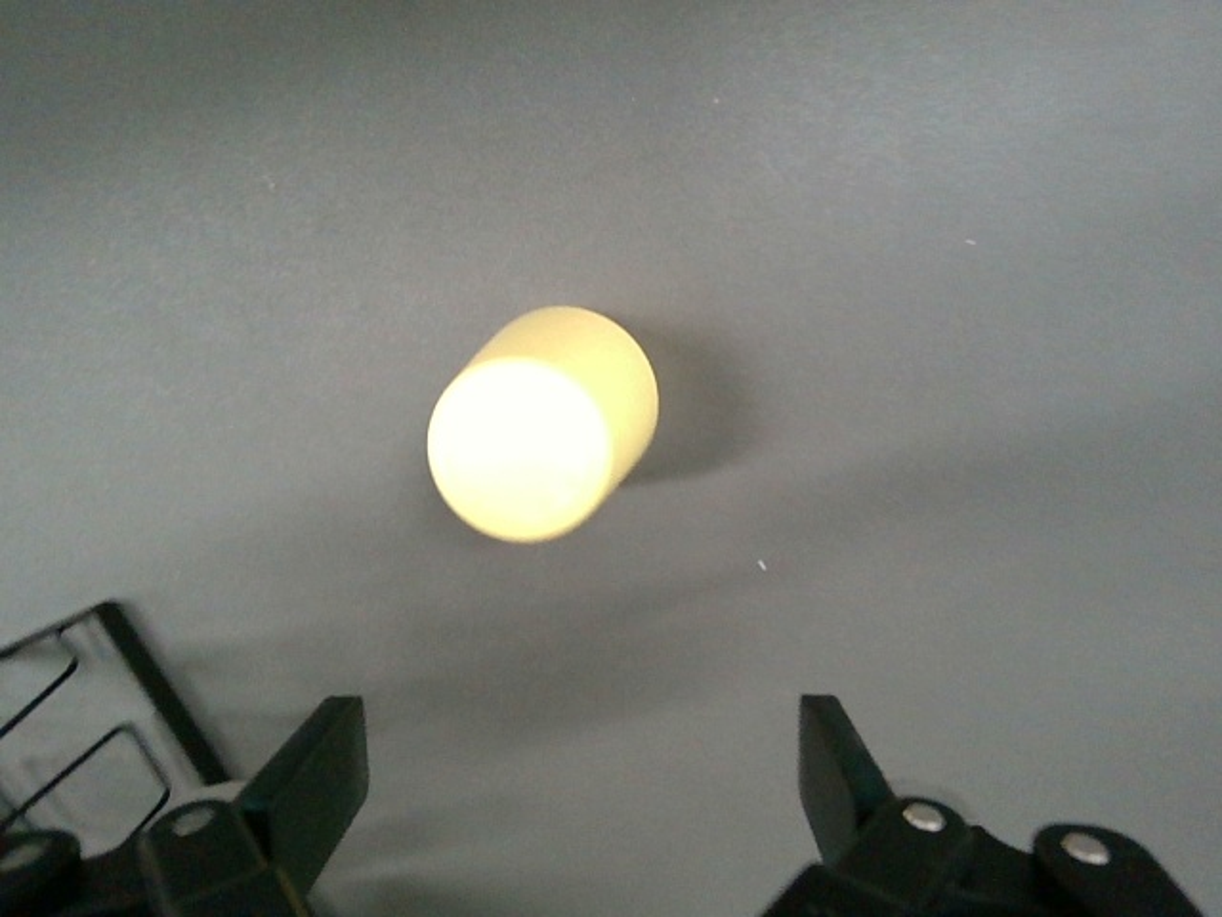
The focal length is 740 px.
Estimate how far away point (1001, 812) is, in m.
0.334
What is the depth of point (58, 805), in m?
0.368
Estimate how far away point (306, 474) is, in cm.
31.5
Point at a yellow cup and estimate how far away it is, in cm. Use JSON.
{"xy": [545, 421], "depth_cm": 21.5}
